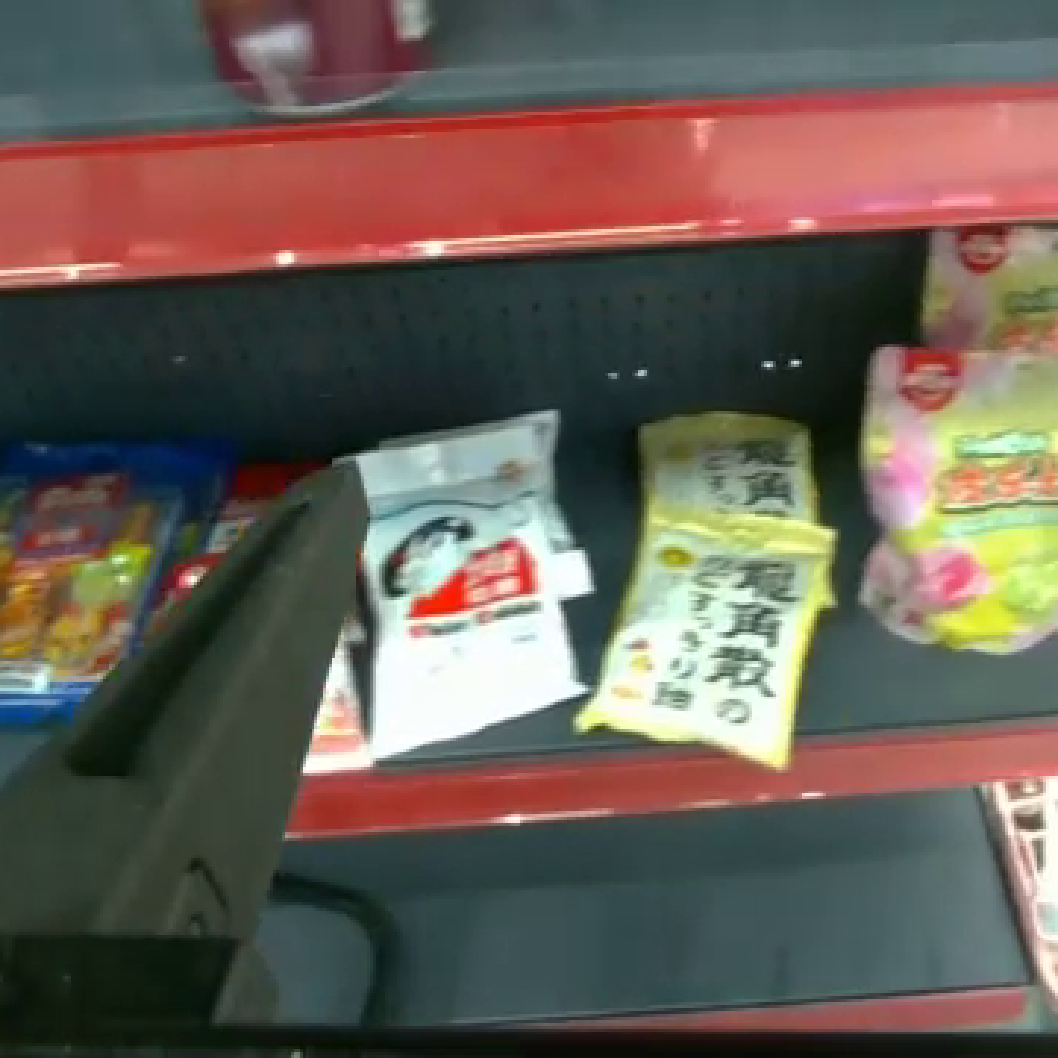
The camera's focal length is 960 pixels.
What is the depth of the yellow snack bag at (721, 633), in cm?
62.8
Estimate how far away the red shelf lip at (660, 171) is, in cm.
27.1
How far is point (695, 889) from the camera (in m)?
0.938
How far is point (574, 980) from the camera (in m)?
0.891
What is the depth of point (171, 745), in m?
0.079
